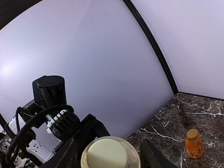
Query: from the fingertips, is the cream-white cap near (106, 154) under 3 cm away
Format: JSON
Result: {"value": true}
